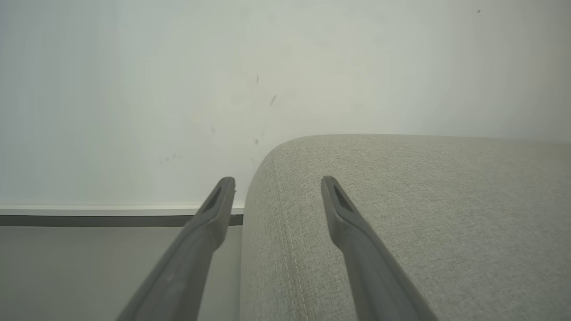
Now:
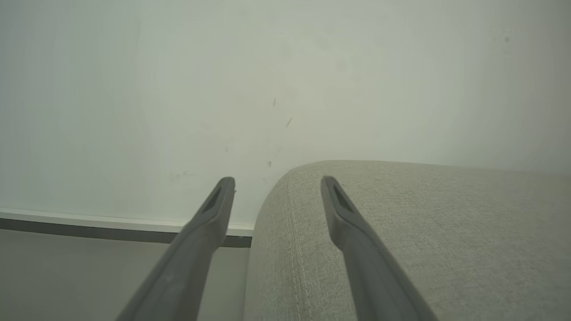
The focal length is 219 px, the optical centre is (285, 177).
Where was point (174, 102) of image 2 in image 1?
[154, 85]
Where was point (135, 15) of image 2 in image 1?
out of view
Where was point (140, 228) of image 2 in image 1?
[133, 213]
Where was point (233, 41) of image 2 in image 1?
[209, 19]
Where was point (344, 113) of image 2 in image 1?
[324, 88]
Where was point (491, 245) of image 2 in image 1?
[447, 196]
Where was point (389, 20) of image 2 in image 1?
out of view
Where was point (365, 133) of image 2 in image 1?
[346, 107]
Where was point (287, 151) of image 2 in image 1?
[272, 129]
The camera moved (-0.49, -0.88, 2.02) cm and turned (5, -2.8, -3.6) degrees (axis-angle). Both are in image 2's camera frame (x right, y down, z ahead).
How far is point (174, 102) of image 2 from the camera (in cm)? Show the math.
Match in image 1: (154, 85)
Lens distortion: small
Without the rotation = (154, 85) rotated by (-5, 2.8, 3.6) degrees = (177, 102)
Disparity in x = 177 − 174 = 3 px, too small to triangulate
Estimated depth ≈ 39.4 cm
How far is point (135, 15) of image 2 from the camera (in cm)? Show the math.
Match in image 1: out of view, so can't triangulate
Estimated depth ≈ 32.8 cm
